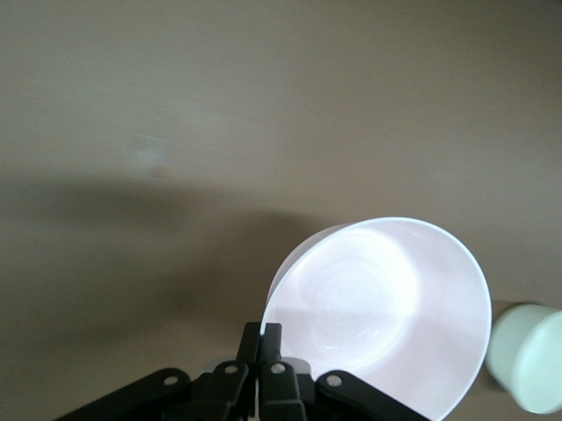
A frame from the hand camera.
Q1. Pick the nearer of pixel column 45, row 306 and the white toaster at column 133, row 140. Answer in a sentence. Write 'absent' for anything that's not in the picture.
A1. absent

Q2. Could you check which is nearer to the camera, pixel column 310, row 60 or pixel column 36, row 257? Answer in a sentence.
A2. When pixel column 310, row 60 and pixel column 36, row 257 are compared by distance to the camera, the closer is pixel column 36, row 257.

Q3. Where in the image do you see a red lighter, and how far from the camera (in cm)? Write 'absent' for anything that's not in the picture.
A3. absent

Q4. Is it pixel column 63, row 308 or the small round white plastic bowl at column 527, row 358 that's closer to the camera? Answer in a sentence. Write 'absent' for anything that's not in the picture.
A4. Out of pixel column 63, row 308 and the small round white plastic bowl at column 527, row 358, closest to the camera is pixel column 63, row 308.

